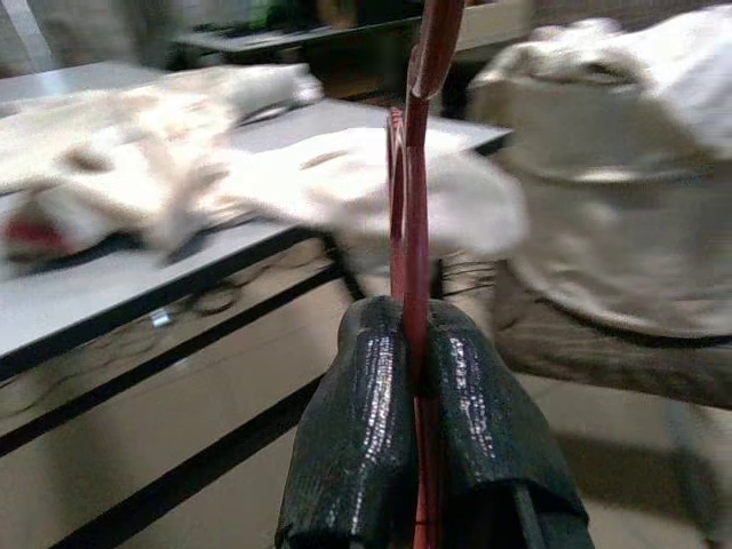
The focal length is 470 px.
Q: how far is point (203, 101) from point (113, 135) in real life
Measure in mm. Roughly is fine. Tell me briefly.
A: The distance is about 201 millimeters.
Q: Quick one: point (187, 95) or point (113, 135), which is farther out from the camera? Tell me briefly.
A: Point (187, 95) is the more distant one.
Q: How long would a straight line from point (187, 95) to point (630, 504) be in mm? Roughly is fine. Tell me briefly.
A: Estimated: 971 millimeters.
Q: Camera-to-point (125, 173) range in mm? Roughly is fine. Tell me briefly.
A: That's 339 millimeters.
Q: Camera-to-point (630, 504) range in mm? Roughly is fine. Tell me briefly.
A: Approximately 825 millimeters.
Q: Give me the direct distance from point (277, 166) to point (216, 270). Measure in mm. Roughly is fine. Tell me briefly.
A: Roughly 113 millimeters in a straight line.
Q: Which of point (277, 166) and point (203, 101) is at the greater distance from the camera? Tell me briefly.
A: Point (203, 101) is deeper.
